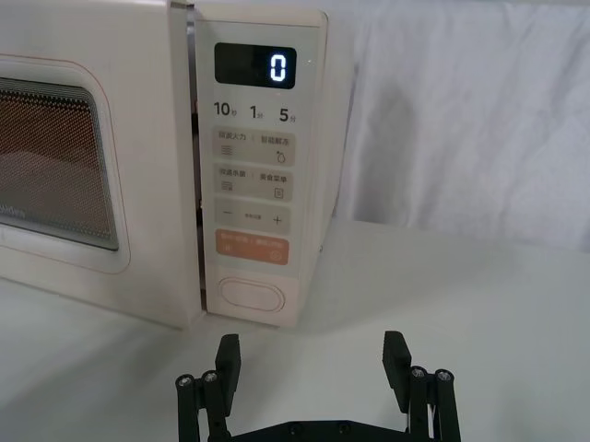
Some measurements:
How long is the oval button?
~57 mm

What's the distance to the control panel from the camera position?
~253 mm

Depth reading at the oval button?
~304 mm

